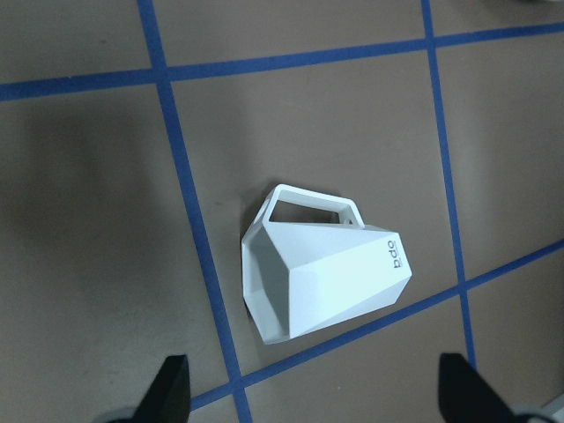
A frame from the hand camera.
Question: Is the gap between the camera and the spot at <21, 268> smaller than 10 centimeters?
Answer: Nope.

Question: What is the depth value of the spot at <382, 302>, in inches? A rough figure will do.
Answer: The spot at <382, 302> lies at roughly 12 inches from the camera.

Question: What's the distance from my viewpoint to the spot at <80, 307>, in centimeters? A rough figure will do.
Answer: In camera coordinates, the spot at <80, 307> has a depth of 27 centimeters.

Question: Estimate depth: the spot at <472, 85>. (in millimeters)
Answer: The spot at <472, 85> lies at roughly 390 millimeters from the camera.

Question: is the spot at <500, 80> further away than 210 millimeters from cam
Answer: Yep.

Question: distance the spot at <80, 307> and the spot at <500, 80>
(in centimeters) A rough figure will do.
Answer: A straight line from the spot at <80, 307> to the spot at <500, 80> would be 42 centimeters long.

